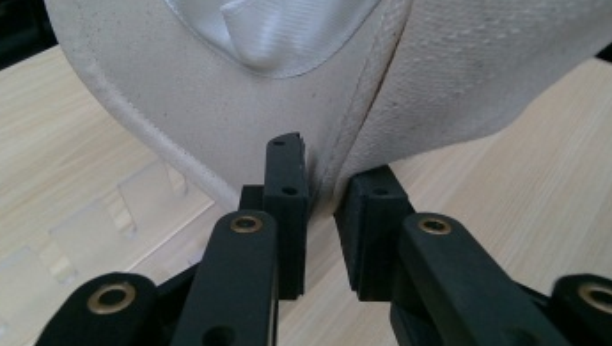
Input: For this image, determine the depth of the spot at x=282, y=327. In centimetres, please. No need to be exact. Answer in a sentence.
Output: The distance between the lens and the spot at x=282, y=327 is 22 centimetres.
Input: For this image, determine the depth of the spot at x=121, y=144. In centimetres, please. No need to be exact. Answer in a sentence.
Output: The distance between the lens and the spot at x=121, y=144 is 31 centimetres.
Input: For this image, determine the depth of the spot at x=423, y=298. In centimetres, please. No need to be exact. Answer in a sentence.
Output: The distance between the lens and the spot at x=423, y=298 is 7 centimetres.
Input: For this image, determine the depth of the spot at x=180, y=45. In centimetres, please. No need to be exact. Answer in a sentence.
Output: The distance between the lens and the spot at x=180, y=45 is 18 centimetres.
Input: For this image, determine the depth of the spot at x=32, y=141. In centimetres, please. No need to be exact. Answer in a sentence.
Output: The distance between the lens and the spot at x=32, y=141 is 31 centimetres.
